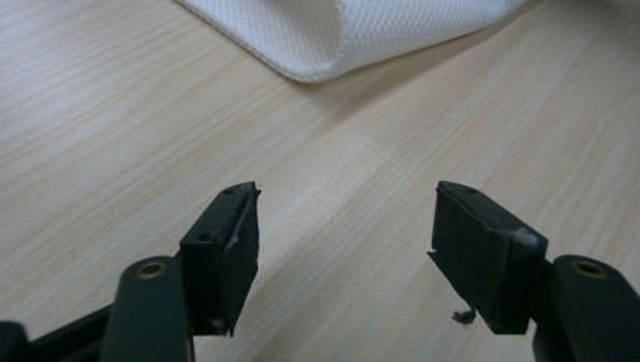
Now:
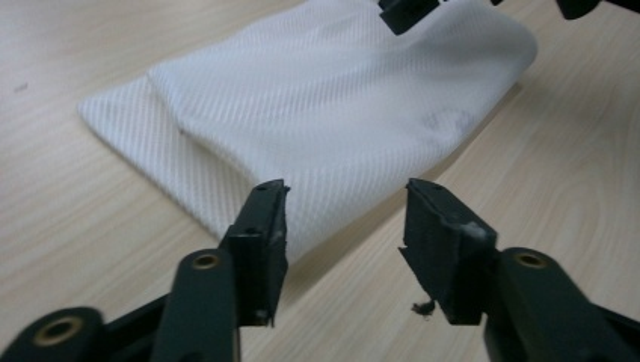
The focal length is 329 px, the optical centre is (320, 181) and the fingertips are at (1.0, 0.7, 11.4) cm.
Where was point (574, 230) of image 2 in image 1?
[620, 162]
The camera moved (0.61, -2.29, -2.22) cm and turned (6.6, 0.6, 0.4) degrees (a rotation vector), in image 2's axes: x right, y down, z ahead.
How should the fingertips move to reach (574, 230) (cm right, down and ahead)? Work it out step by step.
Same point in image 1: (620, 162)
Lens distortion: small
Without the rotation = (620, 162) rotated by (-6.6, -0.6, -0.4) degrees = (614, 198)
Disparity in x = 614 - 574 = 40 px
Pixels from centre = 614 - 320 = 294 px
Depth = (focal length × move right - pixels from centre × move ahead) / disparity = (329 × 0.61 - 294 × (-2.22)) / 40 = (200.69 - (-652.68)) / 40 = 853.37 / 40 = 21.3 cm
Right of the camera ≈ 16.6 cm
Down from the camera ≈ 3.2 cm
From the fingertips = (right, down, depth) - fingertips = (16.6, 3.2, 21.3) - (1.0, 0.7, 11.4) = (15.6, 2.5, 9.9) cm
Between the fingers? no
